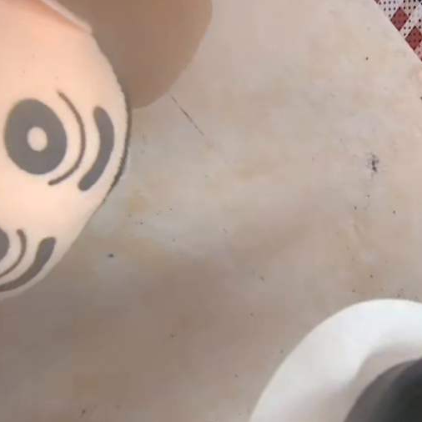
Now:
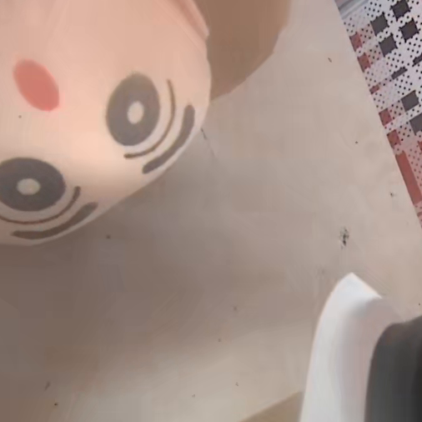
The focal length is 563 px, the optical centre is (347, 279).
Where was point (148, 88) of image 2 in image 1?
[40, 110]
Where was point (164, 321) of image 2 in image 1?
[187, 315]
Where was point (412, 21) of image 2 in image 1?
out of view
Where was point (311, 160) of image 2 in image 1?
[316, 97]
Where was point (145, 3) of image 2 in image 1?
[7, 25]
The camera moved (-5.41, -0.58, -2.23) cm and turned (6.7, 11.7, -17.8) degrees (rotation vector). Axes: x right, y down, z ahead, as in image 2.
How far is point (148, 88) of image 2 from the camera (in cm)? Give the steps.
In image 1: (40, 110)
Lens distortion: small, but non-square pixels can throw off triangulation
Estimated depth ≈ 20.2 cm
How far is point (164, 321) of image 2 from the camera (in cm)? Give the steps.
In image 1: (187, 315)
Lens distortion: small
Corrected for the turn = (187, 315) rotated by (-6.7, -11.7, 17.8) degrees = (38, 312)
Shift in x = 38 - 164 = -126 px
Pixels from centre = 38 - 347 = -309 px
Depth = (focal length · move right - pixels from centre · move ahead) / shift = (563 · (-5.41) - (-309) · (-2.23)) / (-126) = (-3045.83 - 689.07) / (-126) = -3734.9 / (-126) = 29.6 cm
